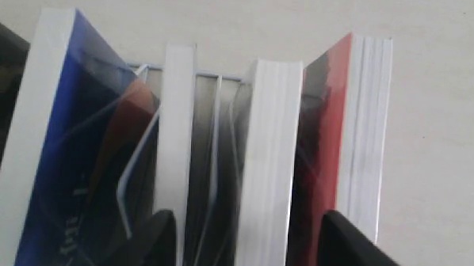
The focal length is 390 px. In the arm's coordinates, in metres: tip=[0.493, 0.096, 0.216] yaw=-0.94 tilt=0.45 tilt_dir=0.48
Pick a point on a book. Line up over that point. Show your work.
Book: pixel (85, 109)
Where the gripper would land: (247, 231)
Offset right in the image ≈ -0.065 m
Offset up in the image ≈ 0.044 m
Image right, in the arm's axes = (cos(yaw), sin(yaw)) = (cos(-0.94), sin(-0.94)) = (0.590, -0.808)
Image up, in the arm's axes = (-sin(yaw), cos(yaw)) = (0.808, 0.590)
Move = offset right × image right + offset up × image up = -0.065 × (0.590, -0.808) + 0.044 × (0.808, 0.590) = (-0.003, 0.078) m
Goal = tip + move = (0.493, 0.096) + (-0.003, 0.078) = (0.490, 0.174) m
Distance to move = √((-0.003)² + 0.078²) = 0.078 m
Lined up before the move (within 0.02 m)? 0.078 ≥ 0.02, so no
